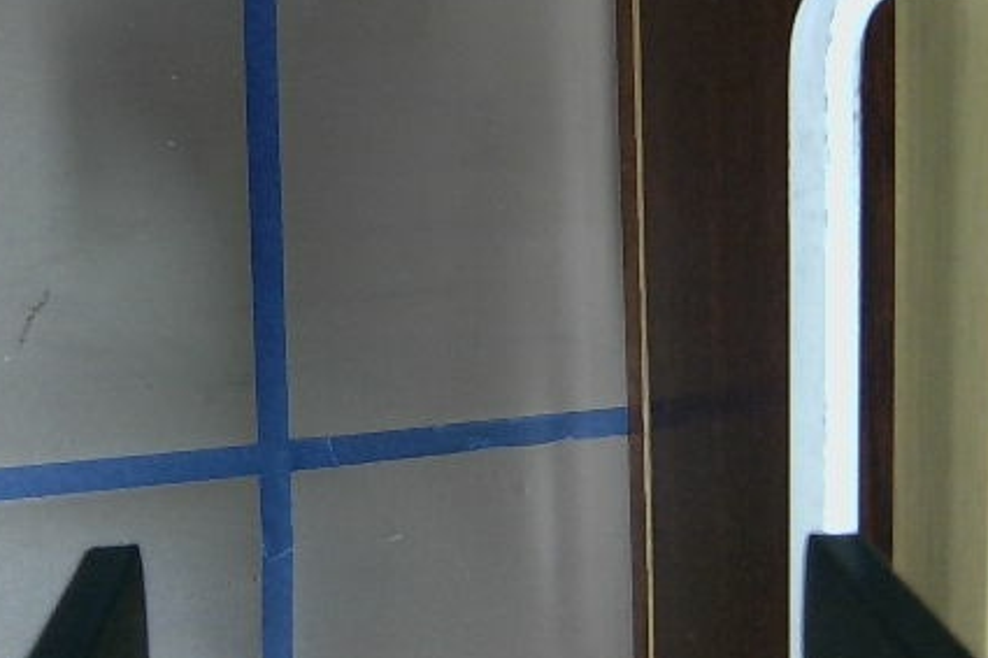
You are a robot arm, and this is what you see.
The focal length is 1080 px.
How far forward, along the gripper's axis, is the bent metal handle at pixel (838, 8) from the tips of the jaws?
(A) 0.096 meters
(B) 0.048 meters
B
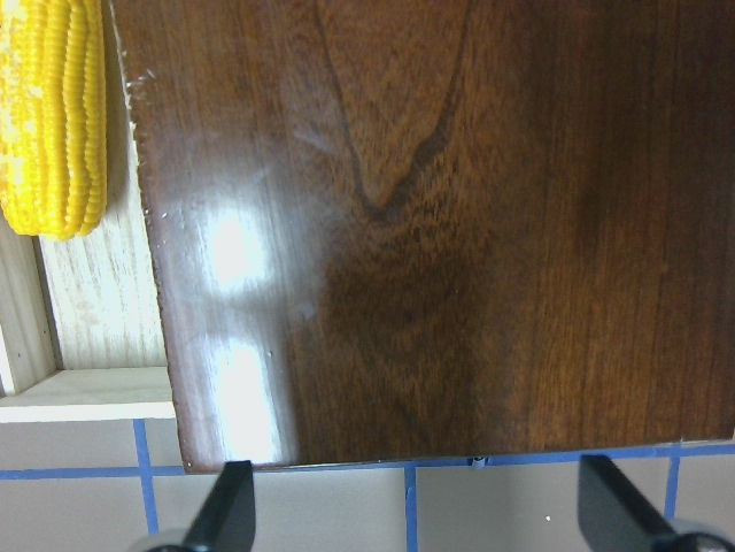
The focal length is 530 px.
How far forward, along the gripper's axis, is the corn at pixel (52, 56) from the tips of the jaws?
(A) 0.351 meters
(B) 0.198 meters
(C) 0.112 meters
C
